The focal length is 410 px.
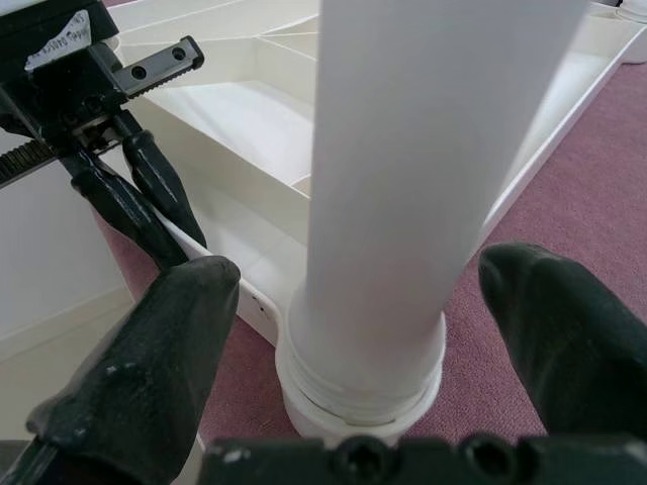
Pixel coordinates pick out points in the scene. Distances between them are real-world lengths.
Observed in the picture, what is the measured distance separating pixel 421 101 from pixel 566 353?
2.04 inches

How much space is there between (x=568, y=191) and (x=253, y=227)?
0.653 ft

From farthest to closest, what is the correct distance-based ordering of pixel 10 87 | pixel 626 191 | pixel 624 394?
pixel 626 191
pixel 10 87
pixel 624 394

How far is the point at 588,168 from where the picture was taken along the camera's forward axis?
0.914ft

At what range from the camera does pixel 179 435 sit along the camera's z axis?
0.07m

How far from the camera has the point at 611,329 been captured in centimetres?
6.4

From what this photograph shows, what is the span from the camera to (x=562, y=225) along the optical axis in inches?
9.27

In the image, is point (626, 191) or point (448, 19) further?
point (626, 191)

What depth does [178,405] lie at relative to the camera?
0.07m

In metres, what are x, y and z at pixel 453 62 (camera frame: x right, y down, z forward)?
(0.023, -0.032, 0.074)

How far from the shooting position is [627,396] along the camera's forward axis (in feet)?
0.20

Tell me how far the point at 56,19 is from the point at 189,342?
5.39 inches

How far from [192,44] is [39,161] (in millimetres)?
87

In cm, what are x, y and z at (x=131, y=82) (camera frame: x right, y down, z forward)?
(-8.4, -6.7, 17.5)

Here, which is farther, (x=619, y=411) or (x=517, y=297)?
(x=517, y=297)

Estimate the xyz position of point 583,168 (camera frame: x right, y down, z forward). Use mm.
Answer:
(177, -47, 278)

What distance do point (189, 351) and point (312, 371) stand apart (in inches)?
1.69

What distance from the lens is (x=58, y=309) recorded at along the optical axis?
0.85 meters

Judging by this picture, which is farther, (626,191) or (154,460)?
(626,191)

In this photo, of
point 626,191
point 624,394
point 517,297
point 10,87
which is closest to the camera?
point 624,394

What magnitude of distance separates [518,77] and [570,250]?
0.18 meters

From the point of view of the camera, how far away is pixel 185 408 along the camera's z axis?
6.9cm

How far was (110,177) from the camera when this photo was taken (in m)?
0.18
